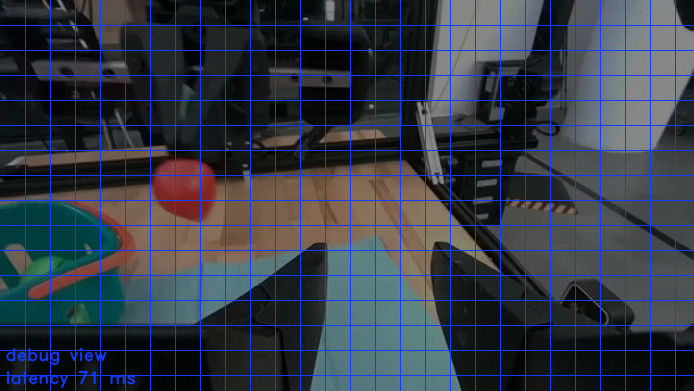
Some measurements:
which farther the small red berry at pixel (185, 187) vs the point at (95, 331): The small red berry at pixel (185, 187)
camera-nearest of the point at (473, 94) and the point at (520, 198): The point at (520, 198)
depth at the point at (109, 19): 3 ft
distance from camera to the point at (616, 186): 7 ft
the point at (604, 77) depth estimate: 9 ft
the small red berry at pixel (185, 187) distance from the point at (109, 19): 3 ft
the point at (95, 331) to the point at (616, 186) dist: 9 ft
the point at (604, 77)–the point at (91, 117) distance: 11 ft
